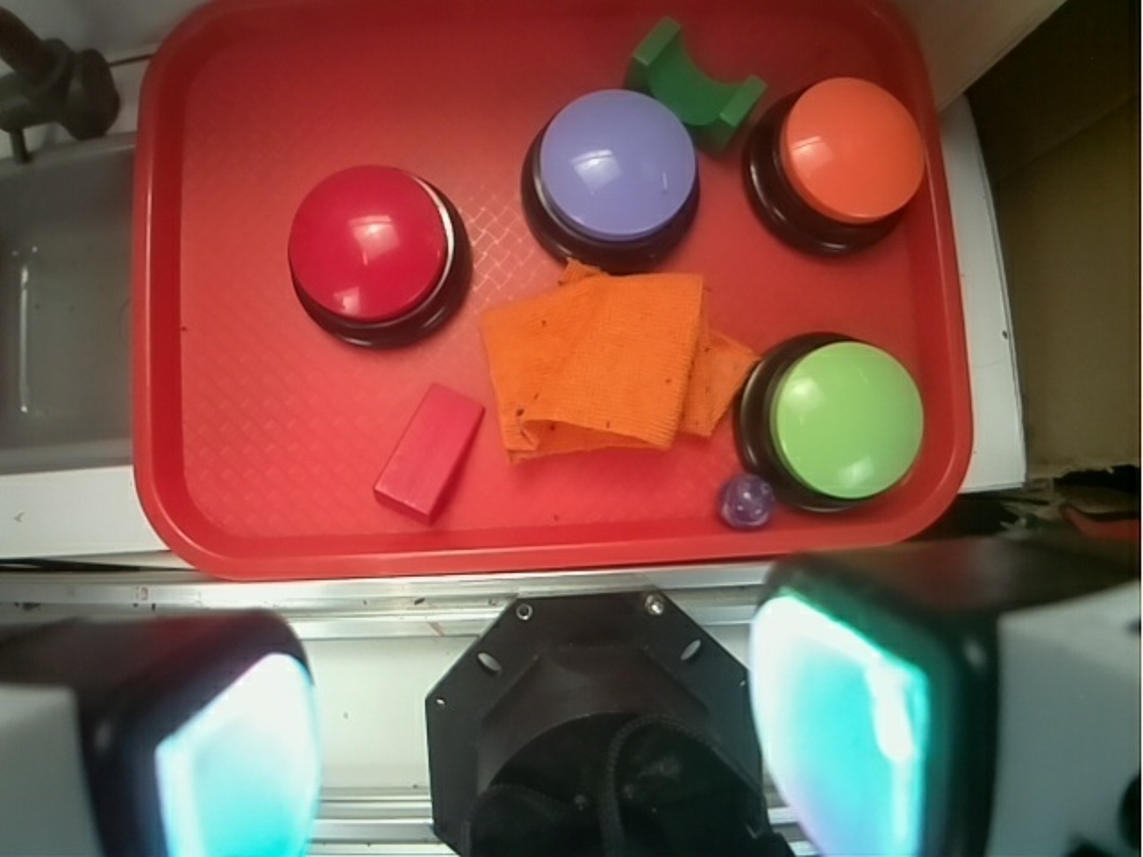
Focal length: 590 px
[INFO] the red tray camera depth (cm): 30.5
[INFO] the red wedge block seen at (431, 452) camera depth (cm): 29.1
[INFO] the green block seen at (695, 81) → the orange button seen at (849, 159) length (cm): 8.5
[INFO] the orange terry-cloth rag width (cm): 7.8
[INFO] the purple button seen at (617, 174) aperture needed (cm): 7.8
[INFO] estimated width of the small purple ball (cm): 2.7
